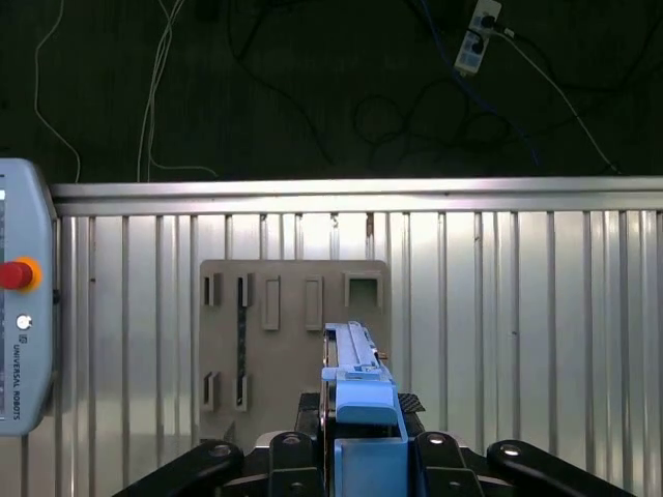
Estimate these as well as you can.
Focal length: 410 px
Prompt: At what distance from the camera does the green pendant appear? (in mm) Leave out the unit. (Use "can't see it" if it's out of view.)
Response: can't see it

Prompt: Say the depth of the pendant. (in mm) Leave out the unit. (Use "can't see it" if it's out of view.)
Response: 428

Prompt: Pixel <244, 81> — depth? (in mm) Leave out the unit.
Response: 1316

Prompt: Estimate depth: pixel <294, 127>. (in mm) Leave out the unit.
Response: 1306

